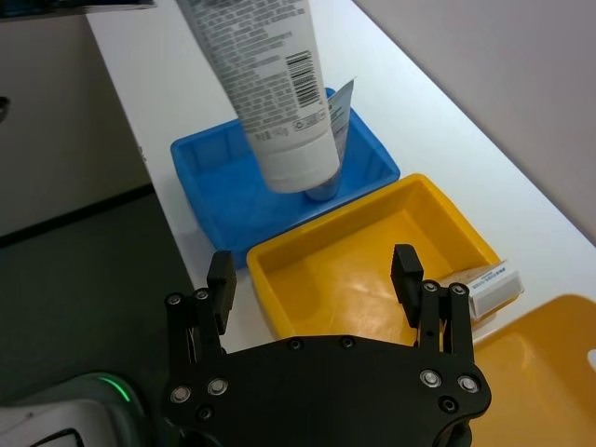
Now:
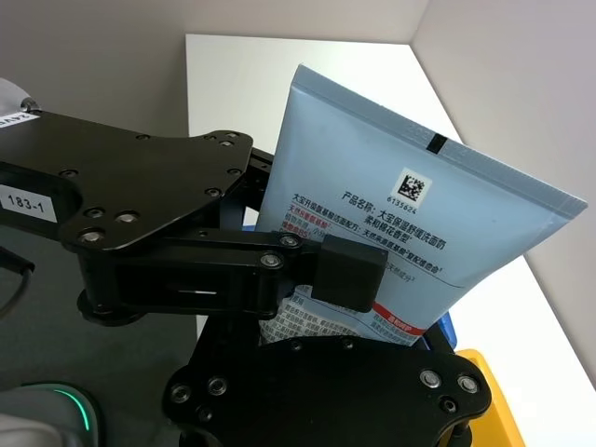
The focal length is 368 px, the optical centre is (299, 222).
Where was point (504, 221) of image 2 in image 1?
out of view
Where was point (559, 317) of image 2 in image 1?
[484, 140]
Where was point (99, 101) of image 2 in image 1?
[16, 95]
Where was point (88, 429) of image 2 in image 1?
[128, 401]
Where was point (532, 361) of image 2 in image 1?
[469, 180]
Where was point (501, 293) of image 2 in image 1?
[431, 137]
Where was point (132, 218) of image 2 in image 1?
out of view
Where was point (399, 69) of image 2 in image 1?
out of view
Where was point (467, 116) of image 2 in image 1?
out of view
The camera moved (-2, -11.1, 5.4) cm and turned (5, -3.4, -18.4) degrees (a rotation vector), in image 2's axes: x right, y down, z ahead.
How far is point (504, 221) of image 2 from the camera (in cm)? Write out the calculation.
In image 1: out of view, so can't triangulate
Estimated depth ≈ 9.2 cm
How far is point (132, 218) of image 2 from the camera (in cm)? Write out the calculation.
In image 1: out of view, so can't triangulate
Estimated depth ≈ 10.0 cm
